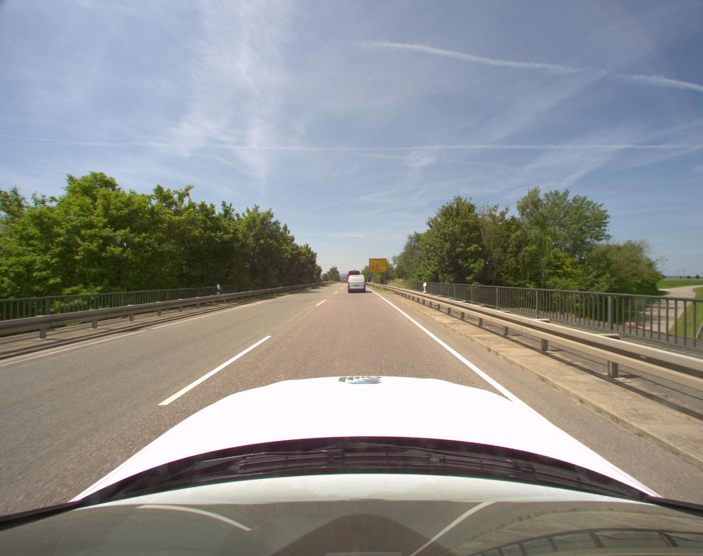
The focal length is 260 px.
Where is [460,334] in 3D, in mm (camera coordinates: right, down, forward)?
(2719, 1487, 6874)

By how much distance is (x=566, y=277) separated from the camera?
108 feet

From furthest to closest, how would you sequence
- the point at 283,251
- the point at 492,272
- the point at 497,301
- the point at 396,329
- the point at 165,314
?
the point at 283,251 → the point at 492,272 → the point at 165,314 → the point at 497,301 → the point at 396,329

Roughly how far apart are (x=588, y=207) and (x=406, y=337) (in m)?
44.2

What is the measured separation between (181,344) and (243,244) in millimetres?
19558

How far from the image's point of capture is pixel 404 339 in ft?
21.0

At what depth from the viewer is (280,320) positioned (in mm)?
9731

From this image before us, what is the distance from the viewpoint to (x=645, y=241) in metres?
48.8

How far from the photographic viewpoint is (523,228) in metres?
23.6

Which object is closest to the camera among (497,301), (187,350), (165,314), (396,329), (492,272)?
(187,350)

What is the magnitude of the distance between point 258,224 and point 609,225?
46.6 meters

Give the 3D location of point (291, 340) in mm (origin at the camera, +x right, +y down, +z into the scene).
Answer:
(-1621, 1577, 6619)

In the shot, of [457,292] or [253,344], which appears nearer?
[253,344]

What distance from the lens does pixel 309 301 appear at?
18.4m

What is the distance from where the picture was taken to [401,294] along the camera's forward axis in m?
21.8

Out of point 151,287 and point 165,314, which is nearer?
point 165,314

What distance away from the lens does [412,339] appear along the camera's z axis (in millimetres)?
6377

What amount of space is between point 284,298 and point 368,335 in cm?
1635

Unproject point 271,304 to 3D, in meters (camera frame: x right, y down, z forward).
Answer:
(-5.56, 1.77, 17.13)

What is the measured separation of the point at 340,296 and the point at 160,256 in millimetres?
12452

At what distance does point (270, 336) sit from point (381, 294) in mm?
16979

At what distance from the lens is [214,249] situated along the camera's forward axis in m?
21.4

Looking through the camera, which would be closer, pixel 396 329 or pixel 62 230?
pixel 396 329
